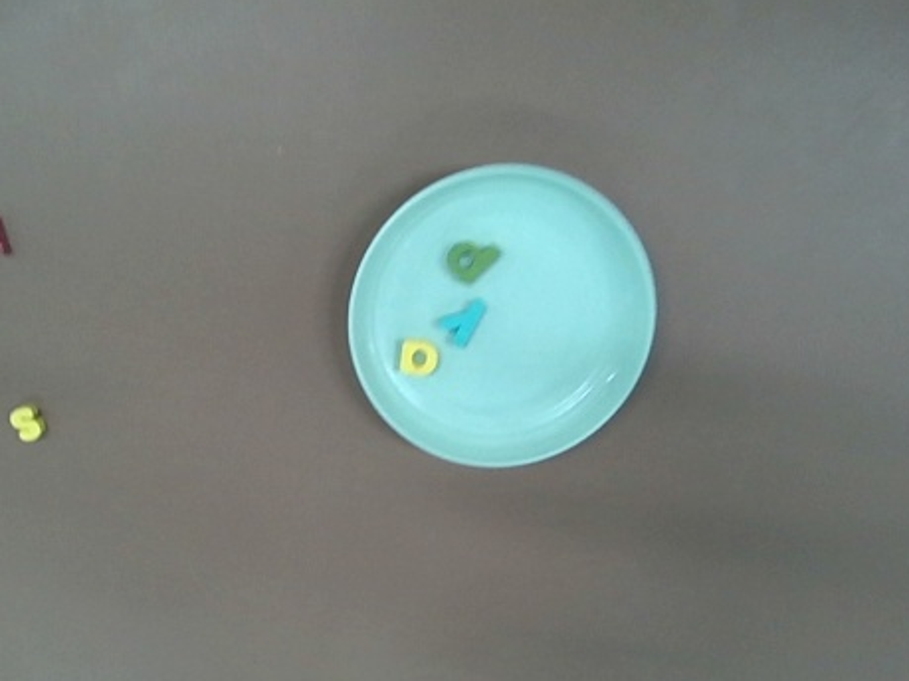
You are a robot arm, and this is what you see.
(1) 10cm of clearance, enough for the blue plate at (504, 293)? Reply YES or NO.
Solution: NO.
(2) Say the depth of the blue plate at (504, 293). Report lengths in centimeters.
Solution: 51.4cm or so.
